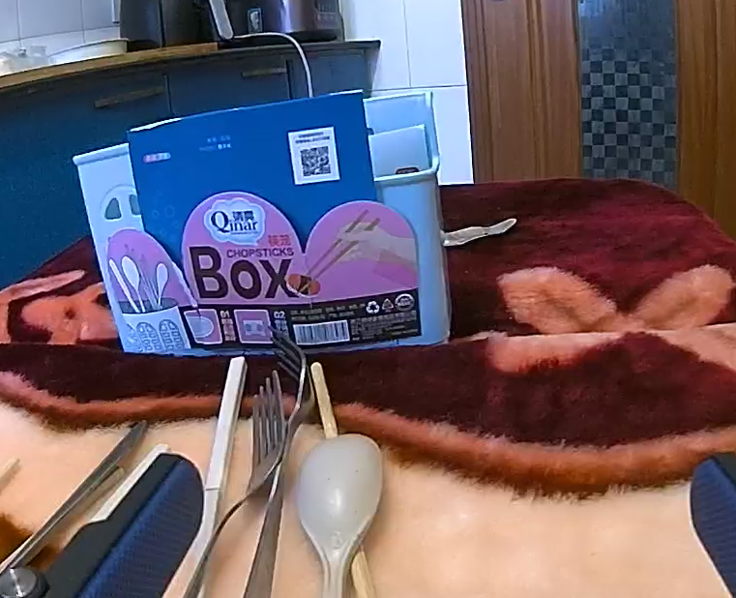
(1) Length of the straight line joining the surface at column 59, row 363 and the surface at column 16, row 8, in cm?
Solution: About 125.5 centimetres.
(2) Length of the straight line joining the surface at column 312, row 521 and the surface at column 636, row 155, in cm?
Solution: About 144.8 centimetres.
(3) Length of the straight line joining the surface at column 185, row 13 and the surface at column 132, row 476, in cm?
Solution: About 125.9 centimetres.
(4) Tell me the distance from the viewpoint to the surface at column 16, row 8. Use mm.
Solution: About 1097 millimetres.
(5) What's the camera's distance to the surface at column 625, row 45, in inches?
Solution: About 49.8 inches.
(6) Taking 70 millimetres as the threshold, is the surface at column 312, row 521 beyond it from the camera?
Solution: Yes.
